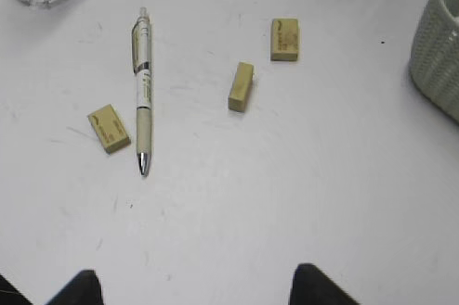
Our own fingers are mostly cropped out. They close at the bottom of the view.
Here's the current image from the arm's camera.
> What forward advance puts the fingertips level with the basket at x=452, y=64 in cm?
21 centimetres
> I need the distance from the fingertips to the yellow eraser at x=105, y=121. Give it in cm.
26 centimetres
> Which way and how far, horizontally and vertically, to line the fingers up with the pen in cm?
Left 4 centimetres / up 4 centimetres
